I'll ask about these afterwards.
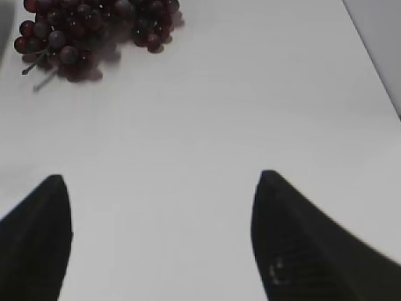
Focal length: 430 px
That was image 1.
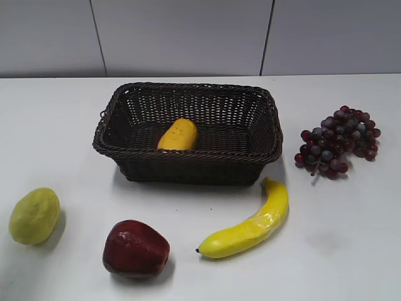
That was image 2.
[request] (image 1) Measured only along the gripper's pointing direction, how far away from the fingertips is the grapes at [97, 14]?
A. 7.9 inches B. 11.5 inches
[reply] B
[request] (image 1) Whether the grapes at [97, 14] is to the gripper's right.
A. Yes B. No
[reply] B
